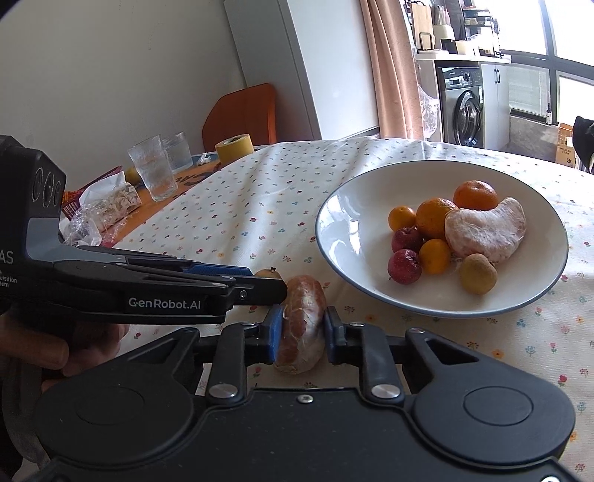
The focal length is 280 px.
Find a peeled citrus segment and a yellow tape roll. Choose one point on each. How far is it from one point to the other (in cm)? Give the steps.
Peeled citrus segment: at (303, 315), depth ≈ 12.9 cm
Yellow tape roll: at (235, 148), depth ≈ 54.5 cm
Difference across the image ≈ 27.7 cm
Depth difference = 54.5 - 12.9 = 41.6 cm
Total distance = √(difference across the image² + depth difference²) = √(27.7² + 41.6²) = 50.0 cm
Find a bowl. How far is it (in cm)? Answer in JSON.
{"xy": [323, 230], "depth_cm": 21.1}
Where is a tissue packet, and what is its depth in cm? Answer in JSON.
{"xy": [111, 200], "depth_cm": 46.9}
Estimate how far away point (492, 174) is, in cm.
22.6
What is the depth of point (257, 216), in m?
0.316
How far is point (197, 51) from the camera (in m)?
1.051
